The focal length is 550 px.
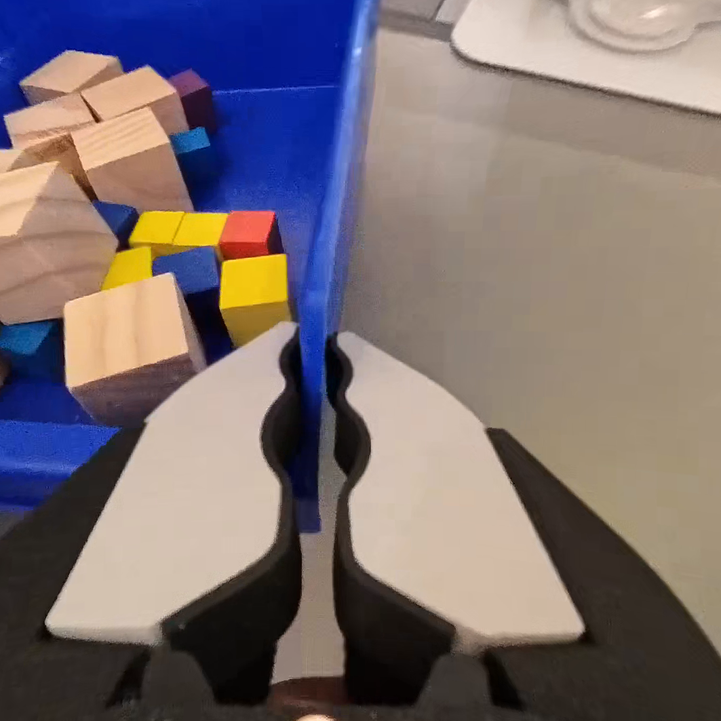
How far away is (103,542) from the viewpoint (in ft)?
0.23

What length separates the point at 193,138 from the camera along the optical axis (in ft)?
0.87

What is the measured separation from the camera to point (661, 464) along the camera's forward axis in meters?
0.25

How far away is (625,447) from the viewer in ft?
0.82

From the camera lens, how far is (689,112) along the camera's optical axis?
0.37 meters

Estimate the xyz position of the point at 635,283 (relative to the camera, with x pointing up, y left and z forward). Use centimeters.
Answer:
(3.9, -14.2, 29.9)

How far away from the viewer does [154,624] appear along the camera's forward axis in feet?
0.20

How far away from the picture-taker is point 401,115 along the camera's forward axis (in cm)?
36.4

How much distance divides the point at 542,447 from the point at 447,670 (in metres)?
0.20

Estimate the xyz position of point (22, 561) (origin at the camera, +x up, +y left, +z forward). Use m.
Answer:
(-0.026, 0.044, 0.067)

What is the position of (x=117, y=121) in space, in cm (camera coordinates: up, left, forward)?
(10.7, 11.1, 24.2)

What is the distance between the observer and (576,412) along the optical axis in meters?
0.26

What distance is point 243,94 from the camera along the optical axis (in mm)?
322
